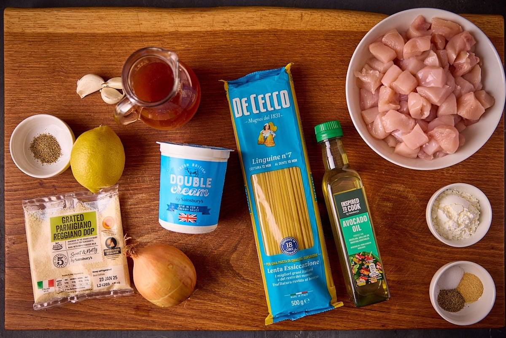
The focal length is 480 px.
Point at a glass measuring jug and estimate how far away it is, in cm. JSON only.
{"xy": [157, 89], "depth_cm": 48.9}
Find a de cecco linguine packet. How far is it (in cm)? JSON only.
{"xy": [280, 195], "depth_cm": 53.8}
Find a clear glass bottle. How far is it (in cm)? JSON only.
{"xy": [351, 221], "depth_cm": 52.4}
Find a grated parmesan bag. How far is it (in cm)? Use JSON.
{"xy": [76, 248], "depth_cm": 55.7}
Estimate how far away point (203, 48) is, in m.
0.551
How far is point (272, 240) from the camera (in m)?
0.538
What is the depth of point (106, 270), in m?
0.557
